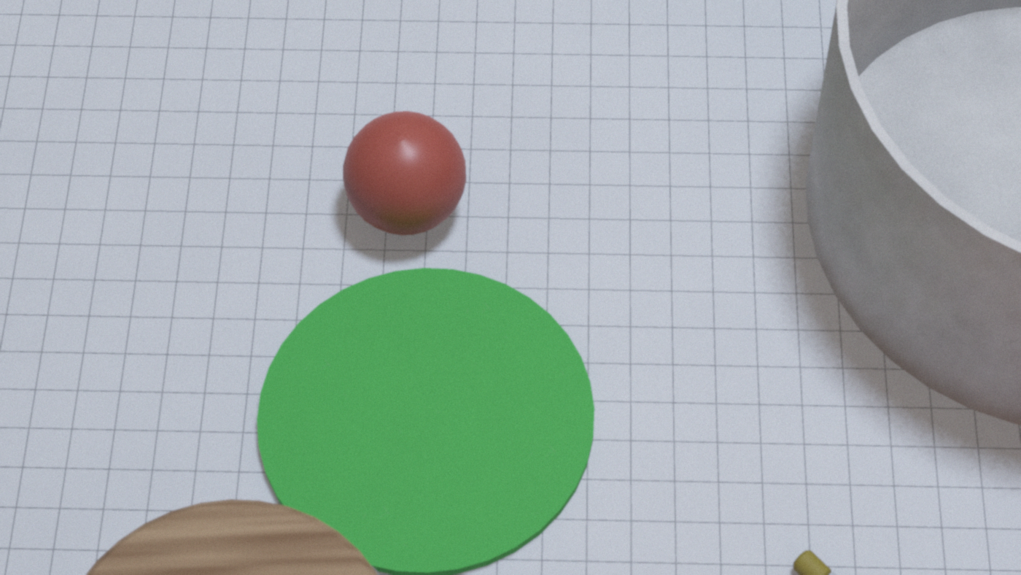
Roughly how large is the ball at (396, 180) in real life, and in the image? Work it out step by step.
Actual span ≈ 3.9 cm
Opposite edges: (361, 216), (448, 129)
Apparent span = √((448 − 361)² + (216 − 129)²) = 123 px
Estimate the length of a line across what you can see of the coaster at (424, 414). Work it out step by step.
Actual span ≈ 10.5 cm
Opposite edges: (296, 326), (563, 510)
Apparent span = √((563 − 296)² + (510 − 326)²) = 324 px
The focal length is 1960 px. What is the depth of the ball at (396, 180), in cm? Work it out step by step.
Distance from the camera = focal length × actual span ÷ apparent span = 1960 × 3.9 ÷ 123 = 62.1 cm
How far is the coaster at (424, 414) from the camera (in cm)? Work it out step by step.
Distance from the camera = focal length × actual span ÷ apparent span = 1960 × 10.5 ÷ 324 = 63.5 cm
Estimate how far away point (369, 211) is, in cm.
62.1
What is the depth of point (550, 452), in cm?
60.0
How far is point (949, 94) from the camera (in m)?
0.664
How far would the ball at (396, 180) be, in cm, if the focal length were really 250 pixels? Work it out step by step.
Distance from the camera = focal length × actual span ÷ apparent span = 250 × 3.9 ÷ 123 = 7.9 cm
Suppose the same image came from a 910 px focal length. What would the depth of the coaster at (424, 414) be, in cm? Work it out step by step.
Distance from the camera = focal length × actual span ÷ apparent span = 910 × 10.5 ÷ 324 = 29.5 cm
